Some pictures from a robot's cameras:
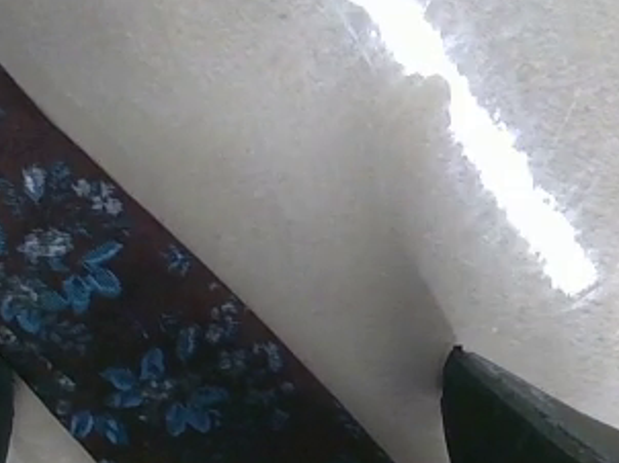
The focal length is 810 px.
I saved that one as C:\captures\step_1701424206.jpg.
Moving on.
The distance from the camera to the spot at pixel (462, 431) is 14 cm.
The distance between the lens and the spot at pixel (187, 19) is 13 cm.
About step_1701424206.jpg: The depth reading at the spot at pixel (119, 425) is 14 cm.
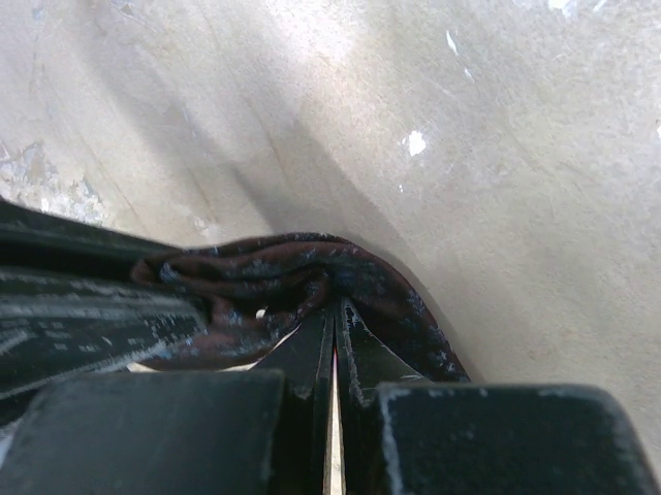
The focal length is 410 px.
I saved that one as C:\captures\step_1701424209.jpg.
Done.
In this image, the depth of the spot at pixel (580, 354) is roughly 12 cm.
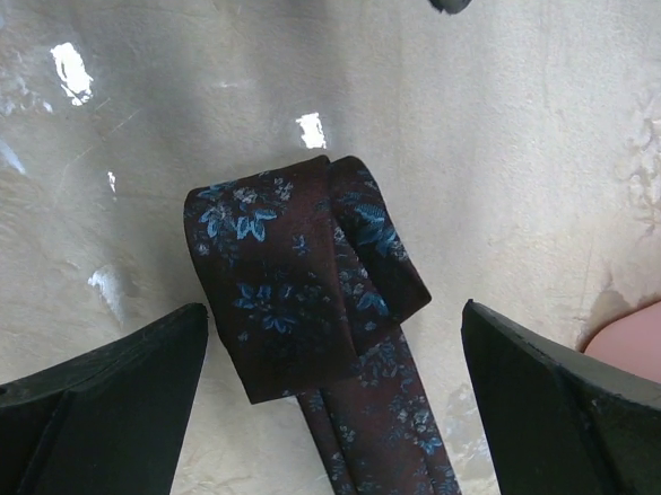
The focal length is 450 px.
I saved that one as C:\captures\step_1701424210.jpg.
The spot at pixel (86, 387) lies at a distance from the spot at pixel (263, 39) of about 12 cm.
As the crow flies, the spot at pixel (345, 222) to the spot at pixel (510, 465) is 7 cm.
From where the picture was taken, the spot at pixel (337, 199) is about 13 cm away.
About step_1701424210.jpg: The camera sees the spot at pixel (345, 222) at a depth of 13 cm.
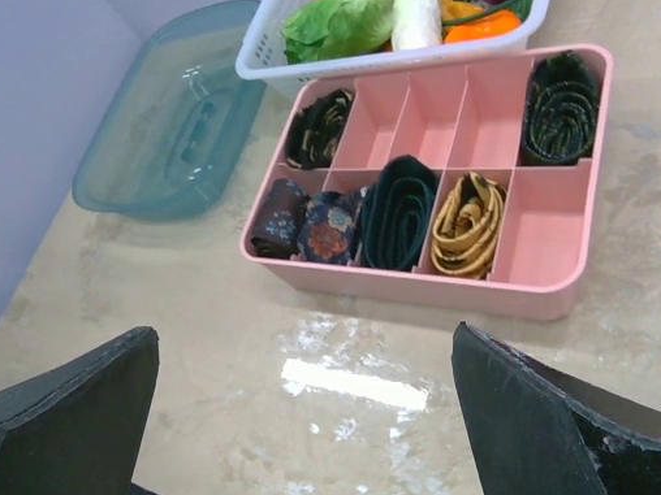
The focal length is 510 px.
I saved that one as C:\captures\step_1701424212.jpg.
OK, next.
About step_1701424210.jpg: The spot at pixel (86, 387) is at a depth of 8 cm.
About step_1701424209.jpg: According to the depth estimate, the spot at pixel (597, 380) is 12 cm from the camera.
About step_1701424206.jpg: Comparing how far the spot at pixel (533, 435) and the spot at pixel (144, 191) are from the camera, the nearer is the spot at pixel (533, 435).
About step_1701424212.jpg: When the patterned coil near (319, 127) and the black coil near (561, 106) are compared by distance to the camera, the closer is the black coil.
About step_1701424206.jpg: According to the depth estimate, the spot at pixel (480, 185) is 14 cm from the camera.
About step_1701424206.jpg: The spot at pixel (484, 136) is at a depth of 14 cm.
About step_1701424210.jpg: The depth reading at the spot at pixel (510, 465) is 11 cm.
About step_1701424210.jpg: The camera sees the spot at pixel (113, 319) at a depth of 16 cm.
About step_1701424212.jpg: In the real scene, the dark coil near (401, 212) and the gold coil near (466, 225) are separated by 6 cm, point to point.
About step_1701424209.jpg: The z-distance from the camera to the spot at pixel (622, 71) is 9 cm.
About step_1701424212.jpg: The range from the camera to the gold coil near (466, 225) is 44 cm.
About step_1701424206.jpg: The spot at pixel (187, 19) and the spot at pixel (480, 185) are 6 cm apart.
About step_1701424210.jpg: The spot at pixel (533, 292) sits 20 cm from the camera.
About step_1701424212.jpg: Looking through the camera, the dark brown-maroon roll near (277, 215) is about 48 cm away.
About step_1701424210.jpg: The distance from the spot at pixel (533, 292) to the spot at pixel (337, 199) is 12 cm.
